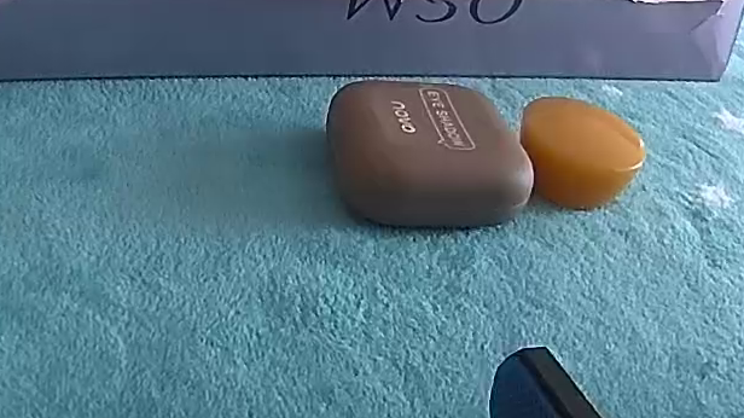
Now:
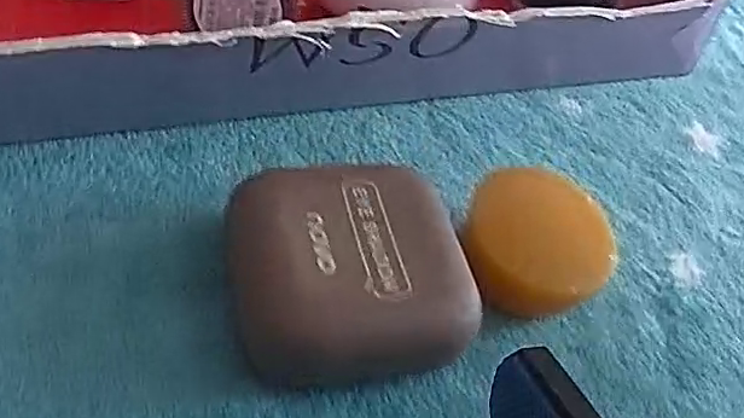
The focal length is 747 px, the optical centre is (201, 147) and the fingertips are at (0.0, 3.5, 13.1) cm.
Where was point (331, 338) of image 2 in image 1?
[411, 175]
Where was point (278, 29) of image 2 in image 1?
out of view
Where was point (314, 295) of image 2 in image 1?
[397, 146]
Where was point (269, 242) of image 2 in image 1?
[361, 116]
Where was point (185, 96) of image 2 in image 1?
[296, 43]
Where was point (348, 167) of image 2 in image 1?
[423, 82]
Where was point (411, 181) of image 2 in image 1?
[474, 95]
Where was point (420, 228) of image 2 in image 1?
[482, 118]
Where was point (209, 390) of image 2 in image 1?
[315, 223]
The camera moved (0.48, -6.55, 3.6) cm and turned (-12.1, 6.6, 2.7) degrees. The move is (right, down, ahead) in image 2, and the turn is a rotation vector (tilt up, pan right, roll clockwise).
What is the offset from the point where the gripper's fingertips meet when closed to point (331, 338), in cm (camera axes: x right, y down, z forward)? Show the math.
In image 1: (411, 175)
Lens distortion: small
Corrected for the turn = (411, 175) rotated by (12.1, -6.6, -2.7) degrees = (320, 9)
Parallax in y = 9 - 338 = -329 px
Pixels from centre = 9 - 147 = -138 px
Depth = (focal length * move down - pixels from centre * move ahead) / parallax = (747 * (-6.55) - (-138) * 3.6) / (-329) = (-4892.85 - (-496.8)) / (-329) = -4396.05 / (-329) = 13.4 cm
Right of the camera = (x - centre x) * depth / focal length = (331 - 201) * 13.4 / 747 = 2.3 cm
Down from the camera = (y - centre y) * depth / focal length = (338 - 147) * 13.4 / 747 = 3.4 cm
Offset = (right, down, depth) - fingertips = (2.3, 3.4, 13.4) - (0.0, 3.5, 13.1) = (2.3, -0.1, 0.3) cm
Is that point where the fingertips would close? maybe
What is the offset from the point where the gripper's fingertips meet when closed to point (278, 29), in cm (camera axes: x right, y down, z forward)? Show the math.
In image 1: out of view, so can't triangulate
Depth by eye: about 15.3 cm
Right of the camera = (x - centre x) * depth / focal length = (278 - 201) * 15.3 / 747 = 1.6 cm
Down from the camera = (y - centre y) * depth / focal length = (29 - 147) * 15.3 / 747 = -2.4 cm
Offset = (right, down, depth) - fingertips = (1.6, -2.4, 15.3) - (0.0, 3.5, 13.1) = (1.6, -5.9, 2.2) cm
Is that point where the fingertips would close? no
